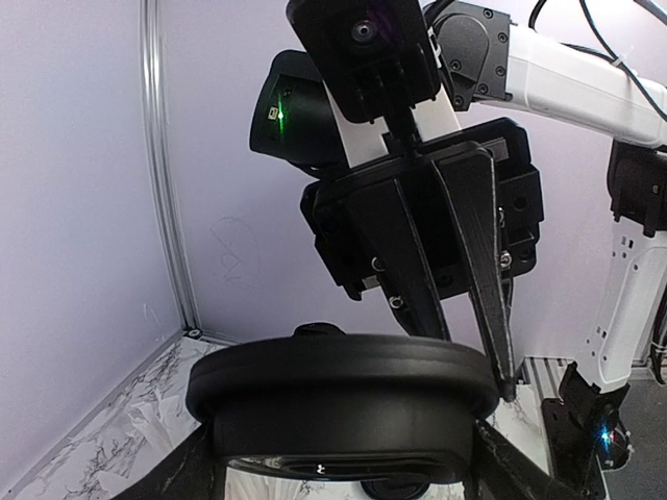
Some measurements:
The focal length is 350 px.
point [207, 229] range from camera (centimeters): 67.8
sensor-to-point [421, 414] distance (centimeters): 6.8
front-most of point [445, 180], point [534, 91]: point [445, 180]
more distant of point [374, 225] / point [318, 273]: point [318, 273]
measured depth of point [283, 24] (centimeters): 49.6
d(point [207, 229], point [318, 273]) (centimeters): 24.6
